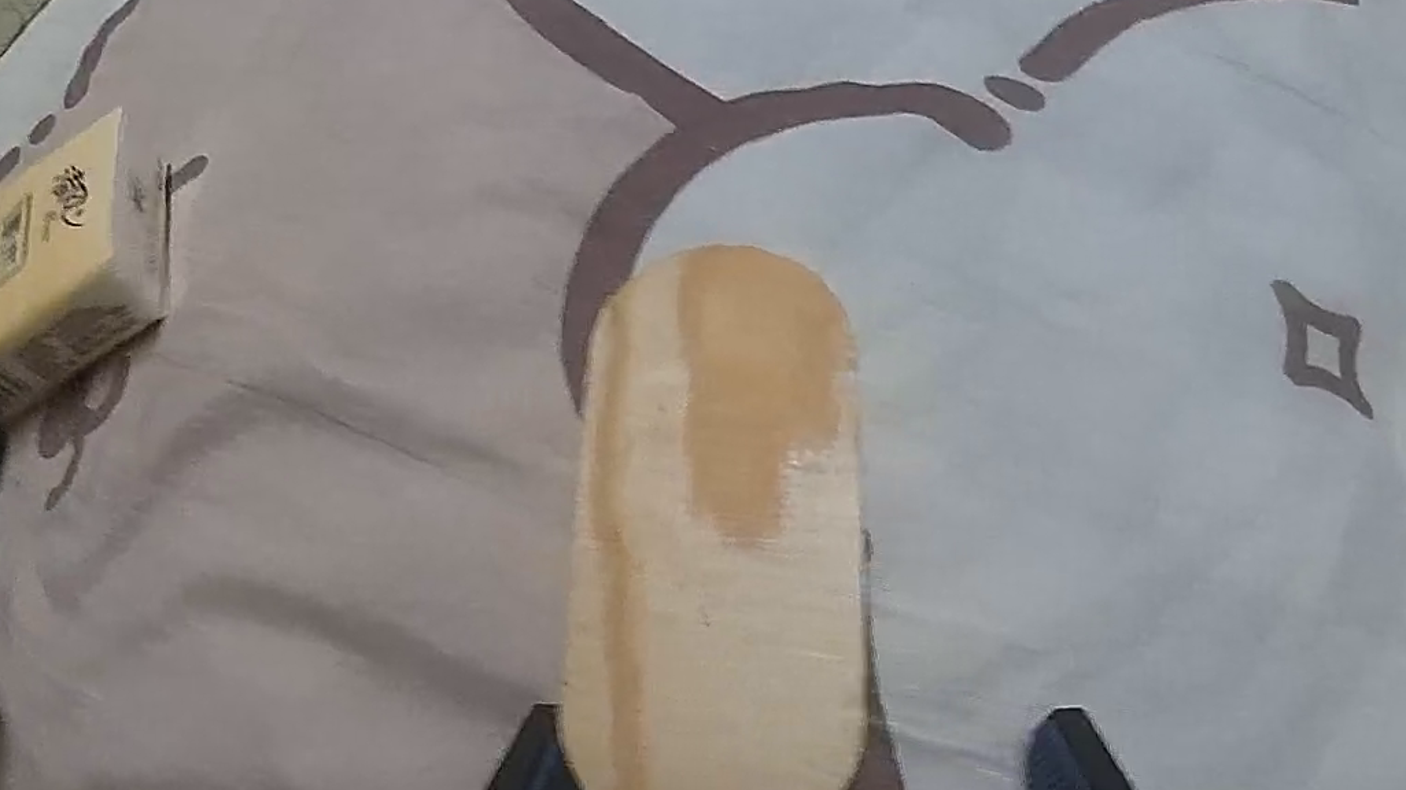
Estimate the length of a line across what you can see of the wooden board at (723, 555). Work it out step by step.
Physical span ~ 3.8 cm
Opposite edges: (572, 549), (865, 562)
Apparent span = sqrt((865 - 572)**2 + (562 - 549)**2) = 293 px
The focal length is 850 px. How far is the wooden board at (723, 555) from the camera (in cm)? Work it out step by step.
Distance = focal length * physical span / apparent span = 850 * 3.8 / 293 = 11.0 cm
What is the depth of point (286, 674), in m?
0.117
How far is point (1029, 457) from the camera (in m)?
0.139
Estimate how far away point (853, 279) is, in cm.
14.8
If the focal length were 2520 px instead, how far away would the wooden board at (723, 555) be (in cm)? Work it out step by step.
Distance = focal length * physical span / apparent span = 2520 * 3.8 / 293 = 32.7 cm
